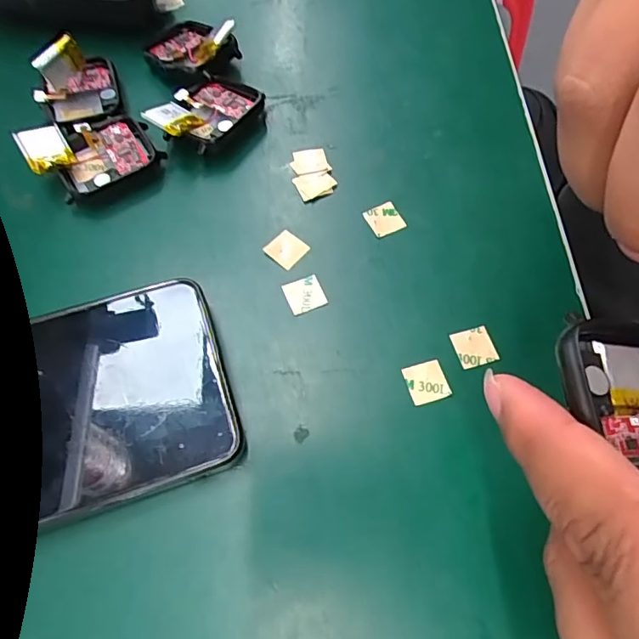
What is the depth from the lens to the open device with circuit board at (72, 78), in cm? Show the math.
Edges: (32, 92), (122, 93)
Physical span across the view ≈ 4.3 cm
Span in the image = √((122 − 32)² + (93 − 92)²) = 90 px
Focal length ≈ 510 px
Distance from the camera = focal length × physical span ÷ span in the image = 510 × 4.3 ÷ 90 = 24.4 cm
